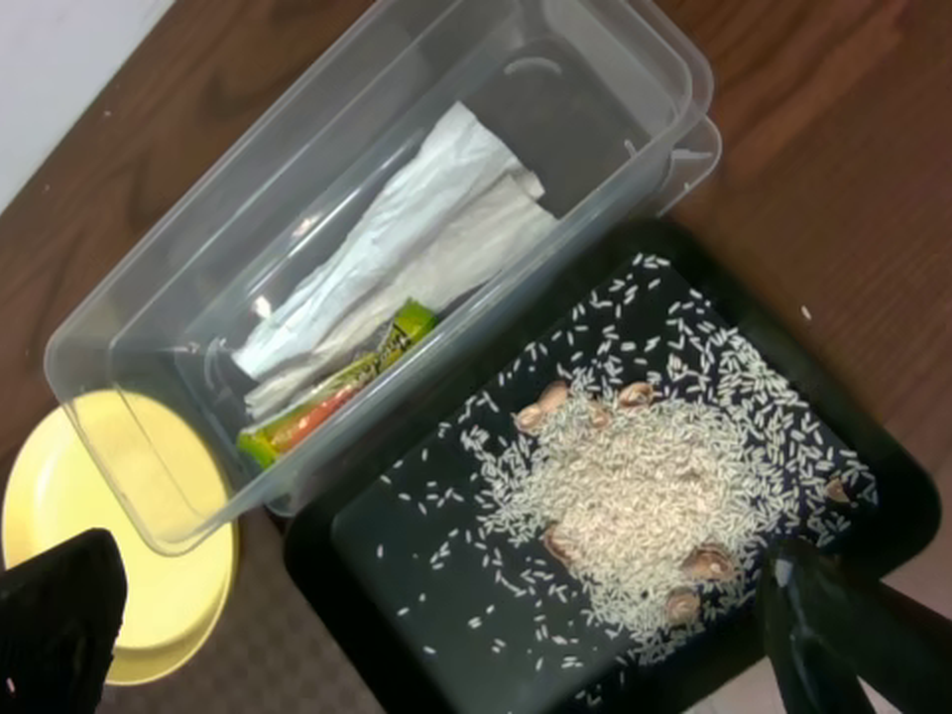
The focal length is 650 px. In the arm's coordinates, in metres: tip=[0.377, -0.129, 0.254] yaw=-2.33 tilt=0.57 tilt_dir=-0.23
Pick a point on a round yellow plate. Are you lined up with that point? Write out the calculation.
Round yellow plate: pixel (62, 504)
Where the gripper would land: (586, 449)
Offset right in the image: about -0.355 m
Offset up in the image: about -0.050 m
Image right, in the arm's axes = (cos(yaw), sin(yaw)) = (cos(-2.33), sin(-2.33)) = (-0.688, -0.725)
Image up, in the arm's axes = (-sin(yaw), cos(yaw)) = (0.725, -0.688)
Move = offset right * image right + offset up * image up = -0.355 * (-0.688, -0.725) + (-0.050) * (0.725, -0.688) = (0.208, 0.292) m
Goal = tip + move = (0.377, -0.129) + (0.208, 0.292) = (0.585, 0.163) m
Length of the move = sqrt(0.208^2 + 0.292^2) = 0.359 m
Lined up (within 0.02 m)? 0.359 >= 0.02, so no
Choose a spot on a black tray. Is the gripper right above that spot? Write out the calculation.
Black tray: pixel (467, 677)
Where the gripper would land: (586, 449)
Offset right in the image: about -0.066 m
Offset up in the image: about -0.128 m
Image right, in the arm's axes = (cos(yaw), sin(yaw)) = (cos(-2.33), sin(-2.33)) = (-0.688, -0.725)
Image up, in the arm's axes = (-sin(yaw), cos(yaw)) = (0.725, -0.688)
Move = offset right * image right + offset up * image up = -0.066 * (-0.688, -0.725) + (-0.128) * (0.725, -0.688) = (-0.047, 0.136) m
Goal = tip + move = (0.377, -0.129) + (-0.047, 0.136) = (0.330, 0.007) m
Length of the move = sqrt((-0.047)^2 + 0.136^2) = 0.144 m
Lined up (within 0.02 m)? 0.144 >= 0.02, so no
